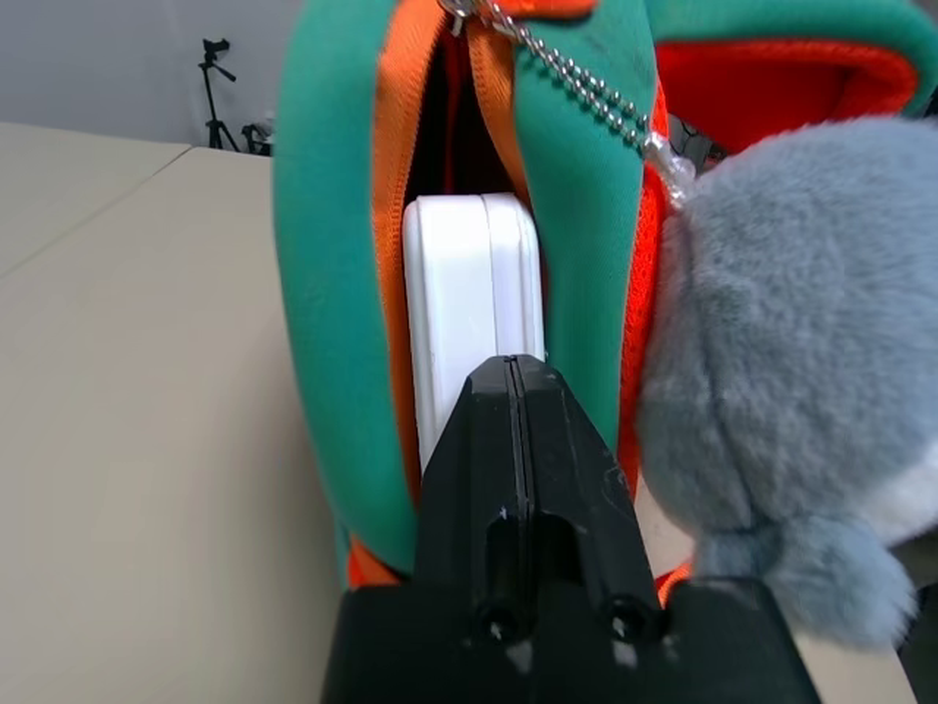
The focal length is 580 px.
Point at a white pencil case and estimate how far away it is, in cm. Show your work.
Position in the image: (469, 301)
Opposite edges: (411, 335), (542, 325)
Size in pixels = sqrt((542 - 411)**2 + (335 - 325)**2) = 131 px
Actual size ~ 2.8 cm
Depth = focal length * actual size / size in pixels = 580 * 2.8 / 131 = 12.4 cm
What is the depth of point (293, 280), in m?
0.133
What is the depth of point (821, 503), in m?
0.097
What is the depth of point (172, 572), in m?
0.255
